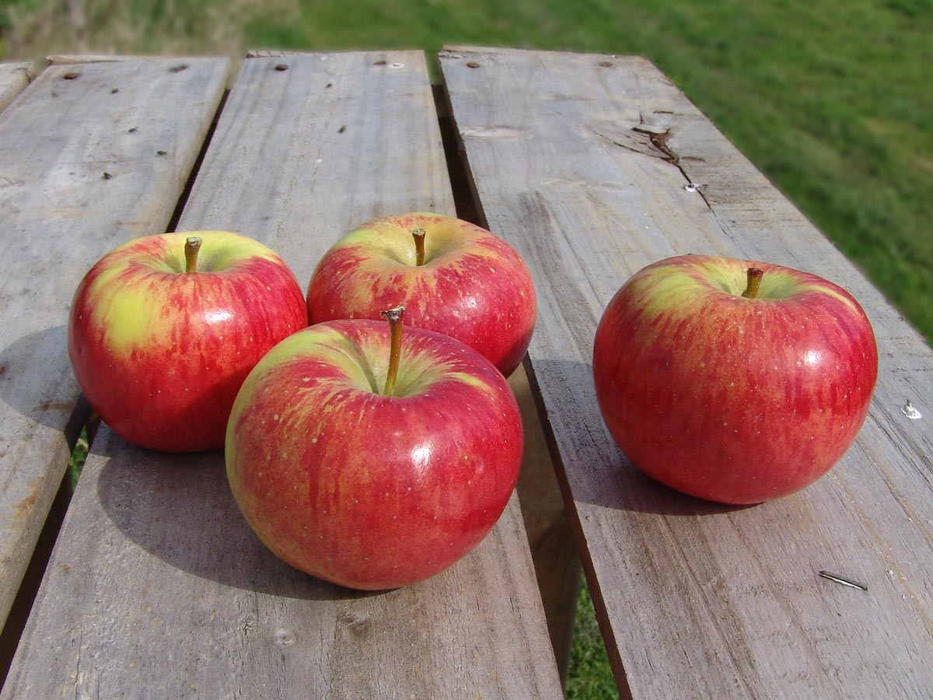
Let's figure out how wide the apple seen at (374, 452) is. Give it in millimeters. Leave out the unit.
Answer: 77
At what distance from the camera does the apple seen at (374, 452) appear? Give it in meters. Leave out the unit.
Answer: 0.35
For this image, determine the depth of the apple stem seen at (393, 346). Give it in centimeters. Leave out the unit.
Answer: 38
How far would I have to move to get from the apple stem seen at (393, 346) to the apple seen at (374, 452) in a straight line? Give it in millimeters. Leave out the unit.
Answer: 34
